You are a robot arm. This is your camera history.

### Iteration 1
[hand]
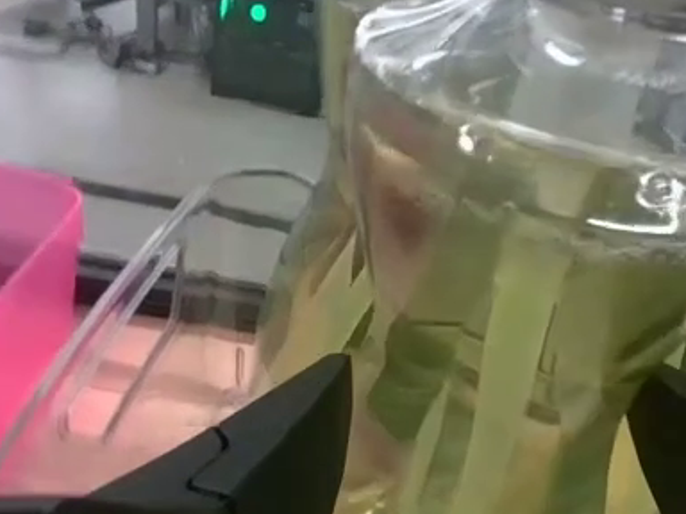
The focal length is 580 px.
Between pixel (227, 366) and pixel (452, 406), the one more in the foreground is pixel (452, 406).
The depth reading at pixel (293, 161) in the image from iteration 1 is 7.7 feet.
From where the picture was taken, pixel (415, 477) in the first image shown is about 0.3 feet away.

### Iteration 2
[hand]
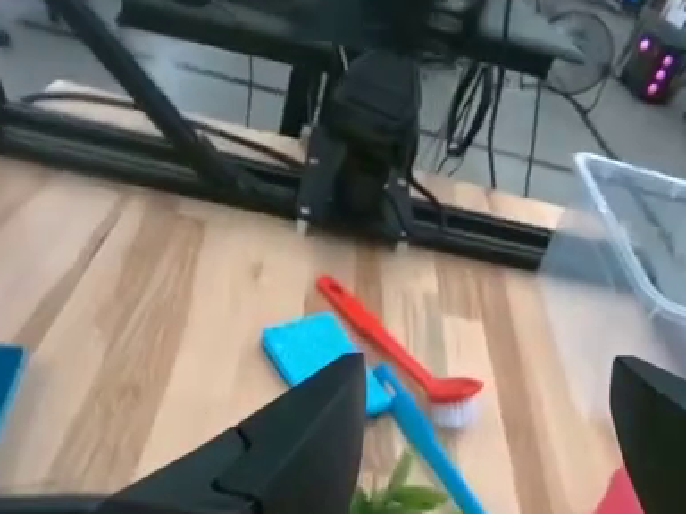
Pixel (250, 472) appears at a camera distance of 0.2 feet.
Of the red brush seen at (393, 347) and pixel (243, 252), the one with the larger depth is pixel (243, 252).

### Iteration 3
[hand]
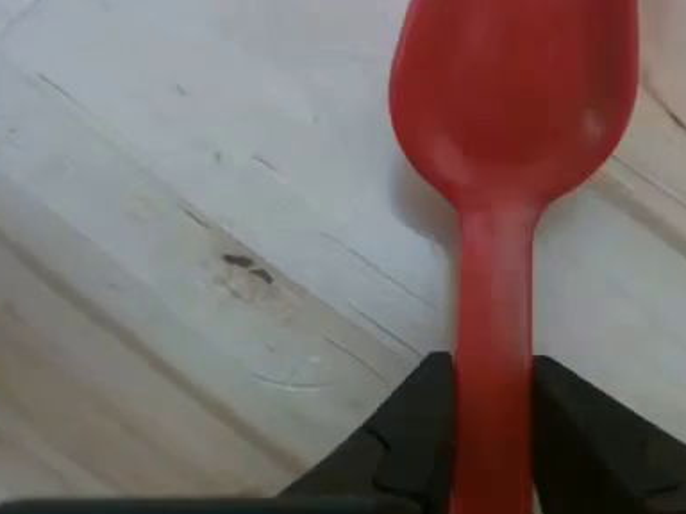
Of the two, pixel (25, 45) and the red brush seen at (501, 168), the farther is pixel (25, 45).
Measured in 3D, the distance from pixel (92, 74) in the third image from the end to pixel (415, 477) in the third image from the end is 9.6 feet.
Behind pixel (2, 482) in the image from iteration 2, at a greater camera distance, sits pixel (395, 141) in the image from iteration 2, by 0.7 feet.
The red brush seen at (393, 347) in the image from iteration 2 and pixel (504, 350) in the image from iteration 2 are 0.4 feet apart.
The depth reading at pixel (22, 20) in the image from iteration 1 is 9.9 feet.
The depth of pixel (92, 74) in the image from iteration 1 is 8.9 feet.
